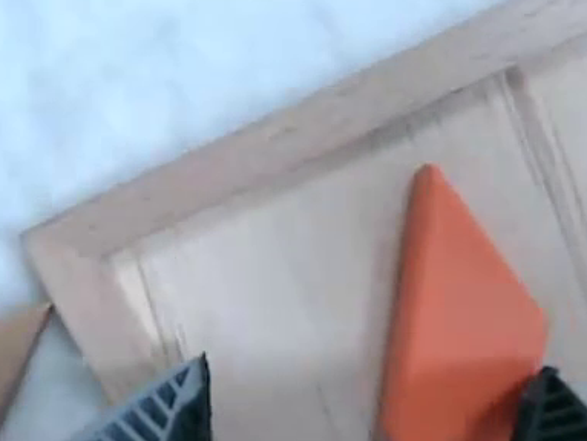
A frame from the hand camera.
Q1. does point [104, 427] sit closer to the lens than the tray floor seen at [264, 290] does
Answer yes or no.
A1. yes

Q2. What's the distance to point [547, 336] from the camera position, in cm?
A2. ~13.4cm

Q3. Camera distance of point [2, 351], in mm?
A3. ~117mm

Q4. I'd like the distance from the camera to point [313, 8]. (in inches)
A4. ~4.8in

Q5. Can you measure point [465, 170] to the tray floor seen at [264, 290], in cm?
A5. ~4.2cm

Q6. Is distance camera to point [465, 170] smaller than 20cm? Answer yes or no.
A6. yes

